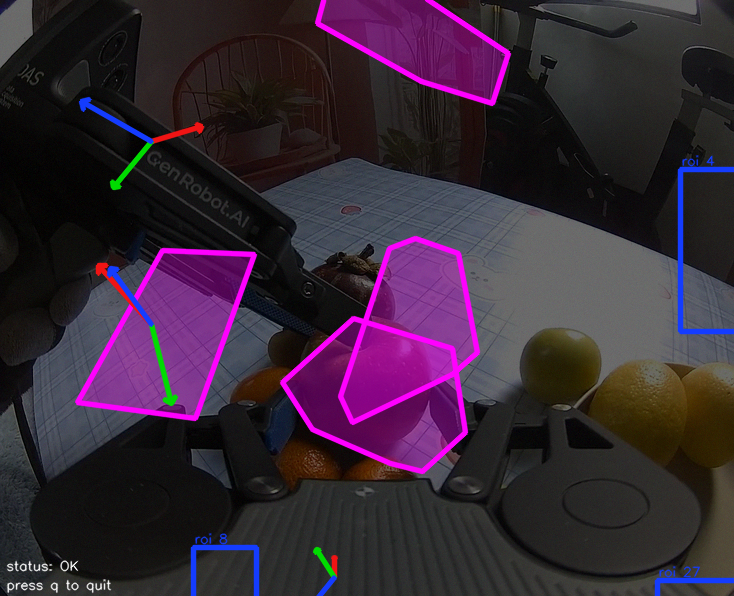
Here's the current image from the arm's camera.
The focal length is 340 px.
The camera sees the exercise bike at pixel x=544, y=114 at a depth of 82.4cm.
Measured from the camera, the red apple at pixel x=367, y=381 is 12.0cm away.
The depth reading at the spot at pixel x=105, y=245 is 9.2cm.
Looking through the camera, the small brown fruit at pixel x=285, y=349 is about 18.8cm away.
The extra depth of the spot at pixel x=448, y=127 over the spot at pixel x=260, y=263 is 83.0cm.
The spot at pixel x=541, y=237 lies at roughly 31.4cm from the camera.
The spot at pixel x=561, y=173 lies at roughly 87.9cm from the camera.
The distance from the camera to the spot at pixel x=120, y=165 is 6.5cm.
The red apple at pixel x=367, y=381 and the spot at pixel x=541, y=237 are 28.1cm apart.
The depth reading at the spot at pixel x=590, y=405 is 13.7cm.
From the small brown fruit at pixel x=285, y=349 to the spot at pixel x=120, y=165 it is 13.8cm.
